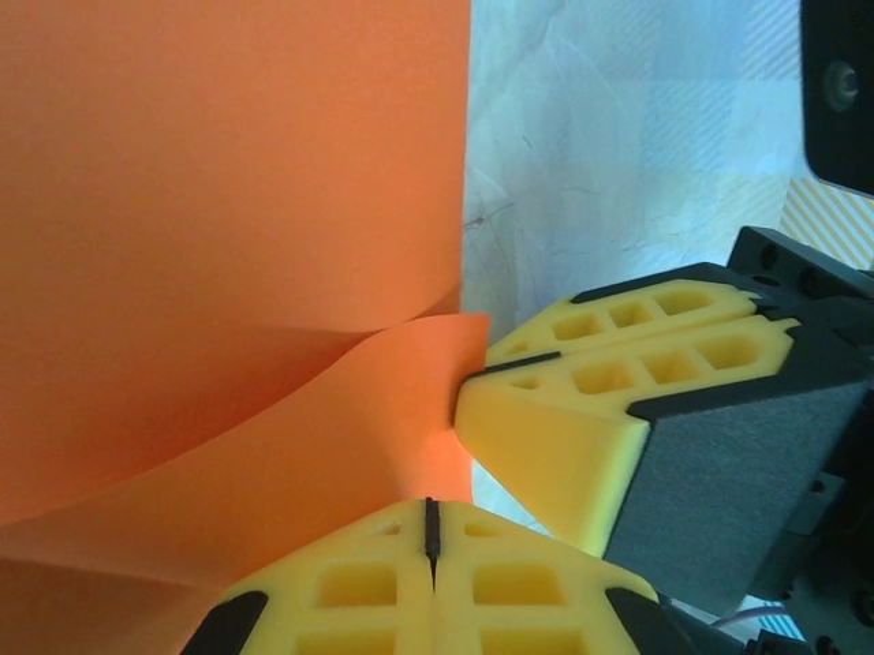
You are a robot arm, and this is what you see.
how much do i slide the jaws over and up or down so they're lined up on the orange sheet at (232, 173)
A) left 2.6 cm; down 6.0 cm
B) right 2.6 cm; up 6.0 cm
C) right 2.6 cm; down 6.0 cm
D) left 2.6 cm; up 6.0 cm
Answer: D) left 2.6 cm; up 6.0 cm
What is the distance between the camera and the orange sheet at (232, 173)?
A) 14.4 cm
B) 6.9 cm
Answer: B) 6.9 cm
